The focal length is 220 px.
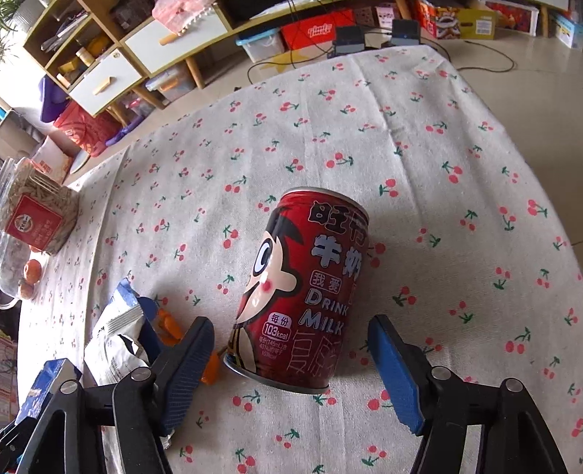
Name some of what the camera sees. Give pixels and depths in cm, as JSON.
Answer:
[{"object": "red milk can", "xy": [302, 288], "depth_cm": 9.7}]

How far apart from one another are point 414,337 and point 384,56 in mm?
256

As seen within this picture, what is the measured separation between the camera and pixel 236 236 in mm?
173

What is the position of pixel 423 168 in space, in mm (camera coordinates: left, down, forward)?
(-85, -49, 148)

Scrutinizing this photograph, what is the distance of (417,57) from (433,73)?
0.04 metres

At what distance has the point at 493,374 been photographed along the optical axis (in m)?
0.09

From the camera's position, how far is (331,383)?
12.0 cm

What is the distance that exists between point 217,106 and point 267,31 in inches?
28.45

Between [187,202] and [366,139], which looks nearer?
[366,139]

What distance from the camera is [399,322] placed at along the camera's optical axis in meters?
0.12

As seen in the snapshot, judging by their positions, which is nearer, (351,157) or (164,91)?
(351,157)

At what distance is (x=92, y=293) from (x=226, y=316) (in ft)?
0.55

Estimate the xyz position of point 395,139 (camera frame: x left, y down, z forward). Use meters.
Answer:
(-0.073, -0.074, 0.163)

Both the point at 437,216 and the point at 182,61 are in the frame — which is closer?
the point at 437,216

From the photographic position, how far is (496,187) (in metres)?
0.13

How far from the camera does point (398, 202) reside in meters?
0.14

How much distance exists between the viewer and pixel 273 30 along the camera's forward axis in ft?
2.21

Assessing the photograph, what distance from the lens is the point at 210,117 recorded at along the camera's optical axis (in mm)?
244
